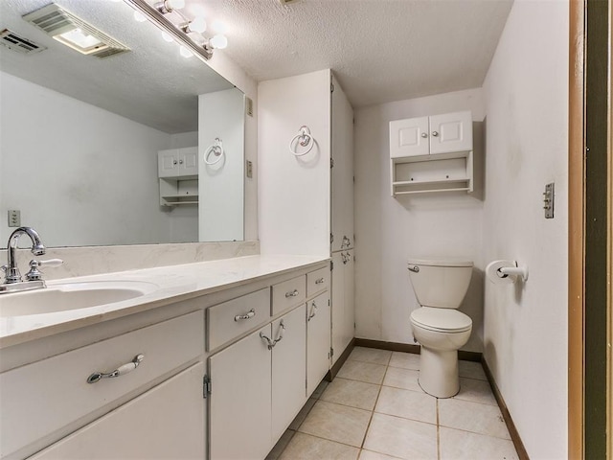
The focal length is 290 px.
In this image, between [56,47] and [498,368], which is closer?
[56,47]

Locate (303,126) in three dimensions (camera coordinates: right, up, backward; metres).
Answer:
(-0.02, 0.74, -2.03)

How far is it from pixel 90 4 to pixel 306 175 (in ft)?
4.39

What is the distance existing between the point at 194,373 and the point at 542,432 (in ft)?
4.07

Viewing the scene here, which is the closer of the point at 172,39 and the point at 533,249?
the point at 533,249

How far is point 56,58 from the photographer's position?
41.4 inches

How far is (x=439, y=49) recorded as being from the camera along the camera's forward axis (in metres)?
1.78

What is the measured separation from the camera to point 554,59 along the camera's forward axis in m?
0.96

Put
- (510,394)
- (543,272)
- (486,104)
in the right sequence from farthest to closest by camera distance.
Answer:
(486,104) > (510,394) > (543,272)

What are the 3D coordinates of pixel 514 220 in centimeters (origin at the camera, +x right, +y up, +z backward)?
(102, 4, -140)

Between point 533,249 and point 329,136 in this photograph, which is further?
point 329,136

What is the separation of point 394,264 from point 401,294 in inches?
10.6

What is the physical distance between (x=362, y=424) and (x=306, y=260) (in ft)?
3.06

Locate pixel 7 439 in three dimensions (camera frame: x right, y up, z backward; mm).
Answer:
(-475, -332, -455)

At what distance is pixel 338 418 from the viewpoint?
1.59 metres

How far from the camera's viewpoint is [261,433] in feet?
3.70

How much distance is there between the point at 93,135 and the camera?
3.80 ft

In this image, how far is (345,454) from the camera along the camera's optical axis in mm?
1330

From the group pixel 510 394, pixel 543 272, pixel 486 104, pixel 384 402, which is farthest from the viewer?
pixel 486 104

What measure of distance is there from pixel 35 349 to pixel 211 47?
164 cm

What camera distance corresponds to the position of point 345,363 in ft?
7.43

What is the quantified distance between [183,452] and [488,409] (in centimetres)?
171

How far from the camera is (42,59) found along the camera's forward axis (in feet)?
3.33
